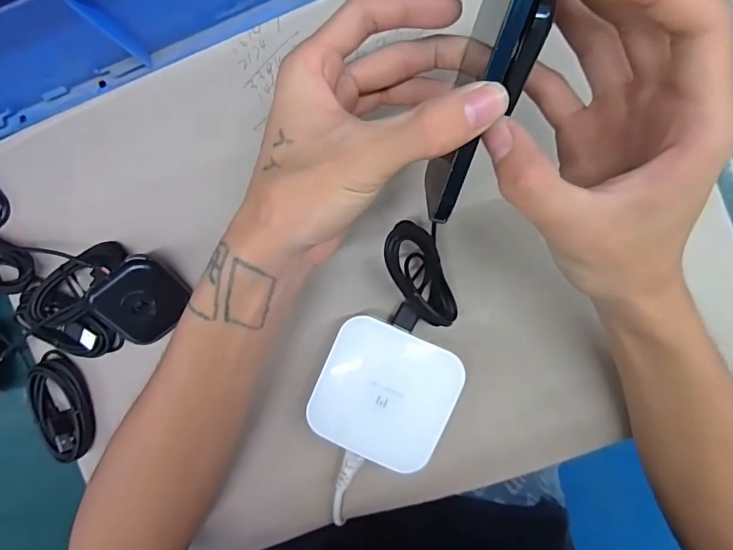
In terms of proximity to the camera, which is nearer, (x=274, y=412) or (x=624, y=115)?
(x=624, y=115)

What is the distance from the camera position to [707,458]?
0.266 meters

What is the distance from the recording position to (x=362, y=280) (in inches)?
12.95

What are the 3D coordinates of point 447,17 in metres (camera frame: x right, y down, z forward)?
(0.037, -0.120, 0.216)

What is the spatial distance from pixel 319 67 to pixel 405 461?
24.7 centimetres

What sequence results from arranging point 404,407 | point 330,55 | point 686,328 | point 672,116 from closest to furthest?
1. point 672,116
2. point 330,55
3. point 686,328
4. point 404,407

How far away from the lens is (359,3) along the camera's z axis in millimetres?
211

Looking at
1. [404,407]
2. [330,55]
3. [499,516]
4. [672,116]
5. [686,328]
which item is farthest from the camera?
[499,516]

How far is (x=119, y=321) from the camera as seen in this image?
0.310 metres

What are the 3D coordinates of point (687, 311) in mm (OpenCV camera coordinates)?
(151, 17, 229)

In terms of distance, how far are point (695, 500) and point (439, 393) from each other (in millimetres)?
157

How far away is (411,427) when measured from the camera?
307 millimetres

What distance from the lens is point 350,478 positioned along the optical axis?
320mm

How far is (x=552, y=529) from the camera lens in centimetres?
43.1

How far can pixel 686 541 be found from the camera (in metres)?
0.310

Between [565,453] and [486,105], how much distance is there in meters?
0.258

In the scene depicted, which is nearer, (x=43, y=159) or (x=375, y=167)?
(x=375, y=167)

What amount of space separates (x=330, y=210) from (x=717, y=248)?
276mm

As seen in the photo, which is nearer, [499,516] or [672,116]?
[672,116]

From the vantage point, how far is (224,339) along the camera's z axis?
0.229 m

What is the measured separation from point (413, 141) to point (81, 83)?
11.04 inches

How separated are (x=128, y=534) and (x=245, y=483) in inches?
3.94

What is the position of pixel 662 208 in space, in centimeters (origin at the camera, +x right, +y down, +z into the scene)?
(11.8, -2.7, 19.3)
